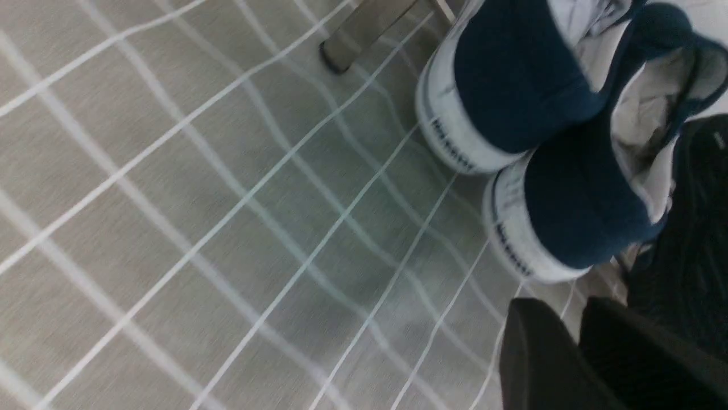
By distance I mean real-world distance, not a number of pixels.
The straight-line distance between the spot at pixel <690, 390> and the spot at pixel <293, 374> is 20.5 centimeters.
The straight-line distance between the spot at pixel <661, 362> and the spot at pixel <161, 71> is 25.0 centimeters.
The straight-line distance between the spot at pixel <207, 221> and the spot at pixel <435, 393> is 16.9 centimeters.
Weighing the spot at pixel <207, 221> against the spot at pixel <378, 122> for camera distance, the nearer is the spot at pixel <207, 221>.
Checking the spot at pixel <661, 362> against the spot at pixel <435, 393>, the one with less depth is the spot at pixel <661, 362>.
The spot at pixel <161, 71> and the spot at pixel <690, 390> differ in depth, and the closer of them is the spot at pixel <690, 390>.
Looking through the camera, the spot at pixel <293, 374> is about 26.0 centimeters away.
